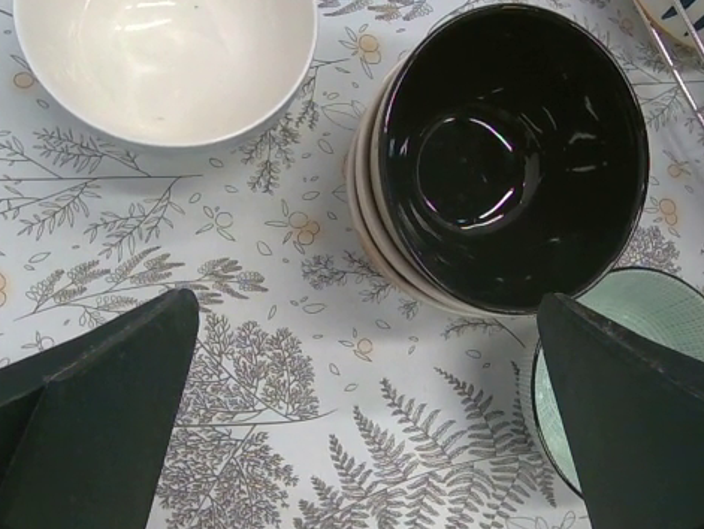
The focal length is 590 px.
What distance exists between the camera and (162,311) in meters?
0.129

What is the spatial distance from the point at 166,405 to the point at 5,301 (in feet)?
0.588

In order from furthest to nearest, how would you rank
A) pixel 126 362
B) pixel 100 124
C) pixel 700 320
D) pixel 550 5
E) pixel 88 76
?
pixel 550 5, pixel 700 320, pixel 88 76, pixel 100 124, pixel 126 362

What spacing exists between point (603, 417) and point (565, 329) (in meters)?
0.025

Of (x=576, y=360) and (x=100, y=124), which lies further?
(x=100, y=124)

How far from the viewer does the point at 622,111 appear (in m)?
0.223

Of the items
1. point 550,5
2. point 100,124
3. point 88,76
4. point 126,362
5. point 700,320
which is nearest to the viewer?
point 126,362

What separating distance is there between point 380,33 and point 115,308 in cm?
19.9

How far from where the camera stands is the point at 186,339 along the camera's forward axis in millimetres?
145

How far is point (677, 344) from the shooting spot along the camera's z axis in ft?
0.959

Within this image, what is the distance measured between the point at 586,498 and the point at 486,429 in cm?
19.2

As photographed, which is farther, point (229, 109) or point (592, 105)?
point (229, 109)

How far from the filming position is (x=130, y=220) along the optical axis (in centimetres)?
28.4

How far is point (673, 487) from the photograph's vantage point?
0.085 meters

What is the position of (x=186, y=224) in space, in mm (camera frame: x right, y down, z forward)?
(-81, -20, 288)

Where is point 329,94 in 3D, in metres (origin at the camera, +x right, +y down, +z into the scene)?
(-0.012, -0.091, 0.309)

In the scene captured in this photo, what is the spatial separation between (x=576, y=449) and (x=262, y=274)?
0.194 meters

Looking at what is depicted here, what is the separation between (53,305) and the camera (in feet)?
0.896

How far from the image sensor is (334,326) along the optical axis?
29.6 centimetres

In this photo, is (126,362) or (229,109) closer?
(126,362)

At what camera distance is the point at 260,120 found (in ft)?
0.769

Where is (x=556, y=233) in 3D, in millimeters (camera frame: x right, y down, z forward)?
(86, -13, 242)

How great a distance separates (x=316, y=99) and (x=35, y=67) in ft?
0.441
